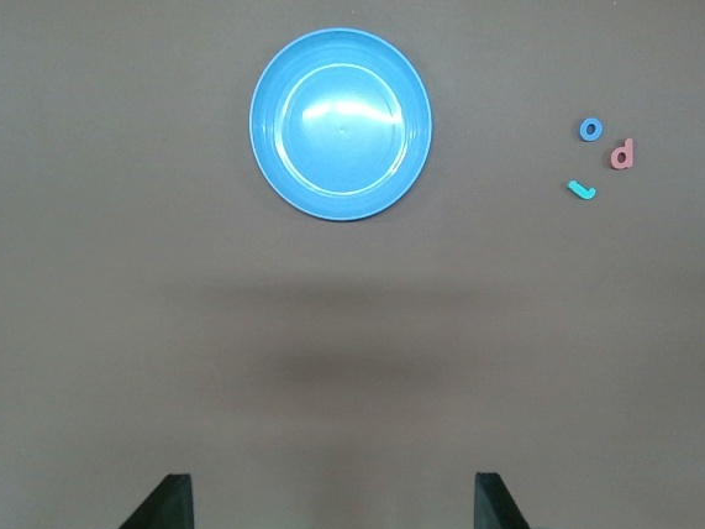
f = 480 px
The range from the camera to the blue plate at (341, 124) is 21.0in.
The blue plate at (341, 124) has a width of 7.8in.
